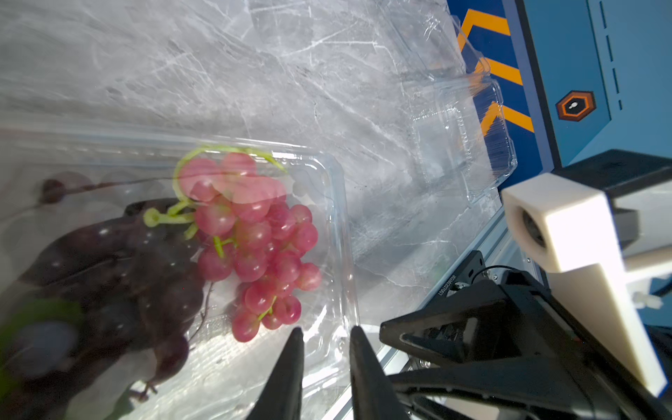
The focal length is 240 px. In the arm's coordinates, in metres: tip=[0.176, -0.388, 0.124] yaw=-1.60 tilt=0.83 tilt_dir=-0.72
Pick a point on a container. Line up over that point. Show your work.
Container: pixel (106, 147)
Going straight down, the gripper lands at: (264, 301)
Error right in the image ≈ -0.090 m
Error up in the image ≈ 0.088 m
Image right, in the arm's axes = (cos(yaw), sin(yaw)) = (cos(-1.60), sin(-1.60)) = (-0.029, -1.000)
Image up, in the arm's axes = (-sin(yaw), cos(yaw)) = (1.000, -0.029)
Move = error right · image right + error up · image up = -0.090 · (-0.029, -1.000) + 0.088 · (1.000, -0.029) = (0.091, 0.087) m
New position = tip + move = (0.176, -0.388) + (0.091, 0.087) = (0.267, -0.301) m
Distance to move = √(0.091² + 0.087²) = 0.126 m
Lined up to begin with (within 0.02 m)? 0.126 ≥ 0.02, so no
